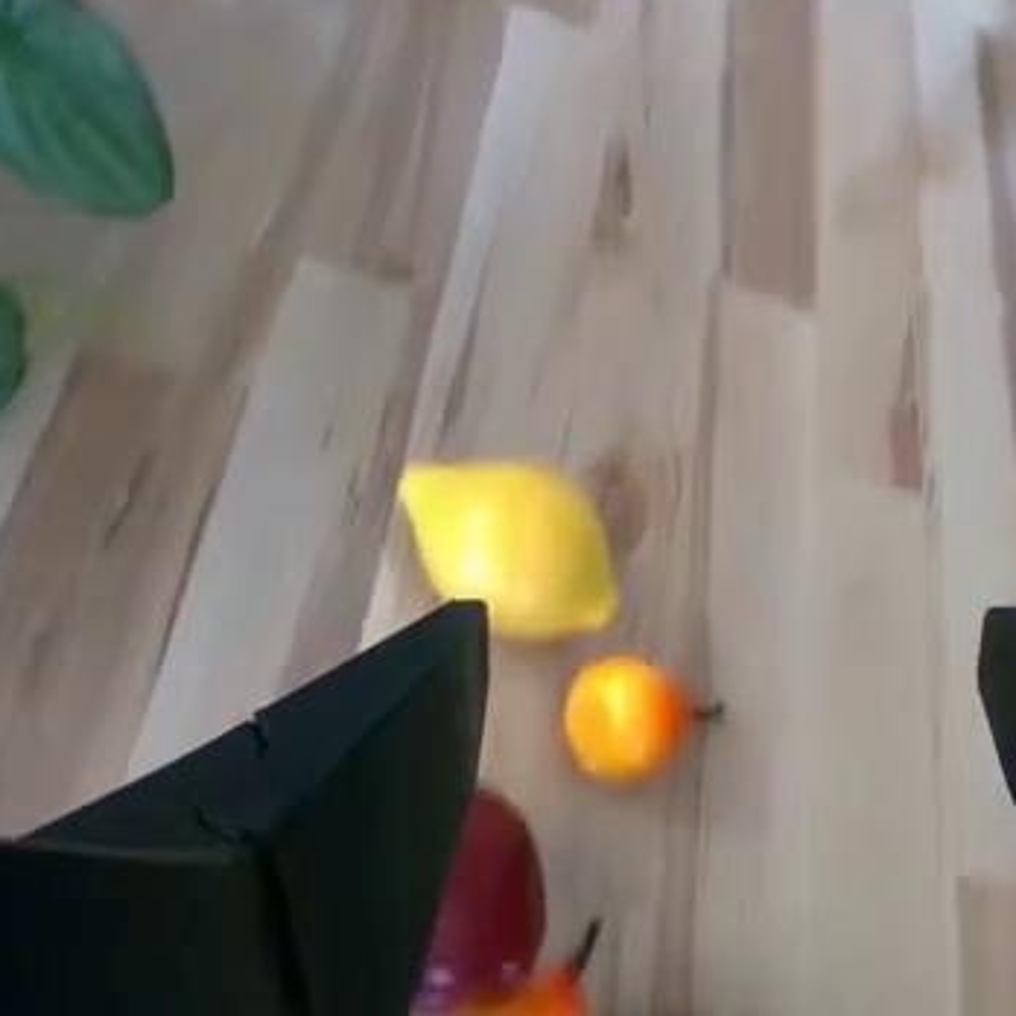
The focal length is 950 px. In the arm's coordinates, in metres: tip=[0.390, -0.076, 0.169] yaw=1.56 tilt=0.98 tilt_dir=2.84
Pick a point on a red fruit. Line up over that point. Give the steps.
Red fruit: at (489, 926)
Spot straight below the gripper: (493, 856)
Gap right in the picture ≈ 0.000 m
Gap up in the picture ≈ -0.013 m
Picture right, in the arm's axes = (cos(yaw), sin(yaw)) = (cos(1.56), sin(1.56)) = (0.011, 1.000)
Picture up, in the arm's axes = (-sin(yaw), cos(yaw)) = (-1.000, 0.011)
Move = gap right × picture right + gap up × picture up = 0.000 × (0.011, 1.000) + (-0.013) × (-1.000, 0.011) = (0.013, 0.000) m
New position = tip + move = (0.390, -0.076) + (0.013, 0.000) = (0.403, -0.076) m
Distance to move = √(0.013² + 0.000²) = 0.013 m
Lined up to begin with (within 0.02 m)? 0.013 < 0.02, so yes
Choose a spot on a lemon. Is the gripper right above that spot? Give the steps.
Lemon: at (503, 518)
Spot straight below the gripper: (493, 856)
Gap right in the picture ≈ -0.005 m
Gap up in the picture ≈ 0.080 m
Picture right, in the arm's axes = (cos(yaw), sin(yaw)) = (cos(1.56), sin(1.56)) = (0.011, 1.000)
Picture up, in the arm's axes = (-sin(yaw), cos(yaw)) = (-1.000, 0.011)
Move = gap right × picture right + gap up × picture up = -0.005 × (0.011, 1.000) + 0.080 × (-1.000, 0.011) = (-0.080, -0.004) m
New position = tip + move = (0.390, -0.076) + (-0.080, -0.004) = (0.310, -0.080) m
Distance to move = √((-0.080)² + (-0.004)²) = 0.080 m
Lined up (within 0.02 m)? 0.080 ≥ 0.02, so no
